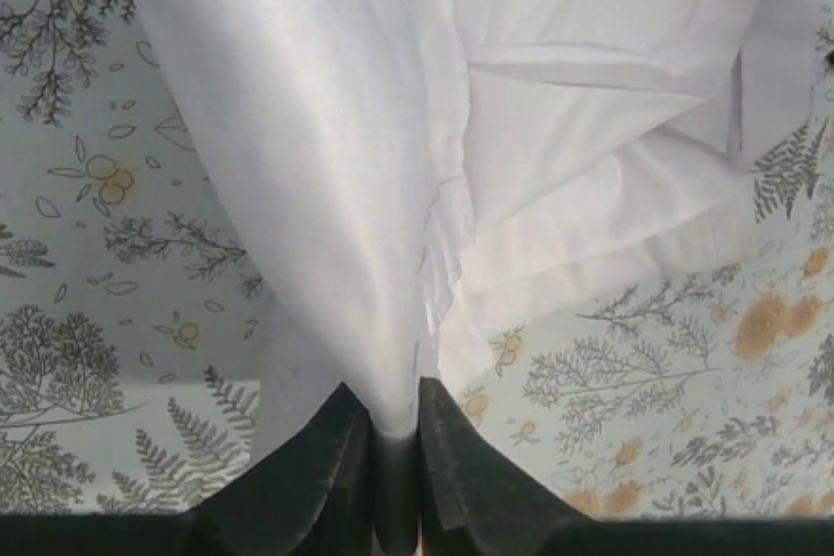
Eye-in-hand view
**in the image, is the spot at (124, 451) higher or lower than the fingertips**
lower

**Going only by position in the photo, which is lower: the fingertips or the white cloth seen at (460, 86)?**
the fingertips

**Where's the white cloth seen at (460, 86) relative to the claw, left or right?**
right

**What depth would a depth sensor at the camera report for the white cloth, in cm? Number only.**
29.0

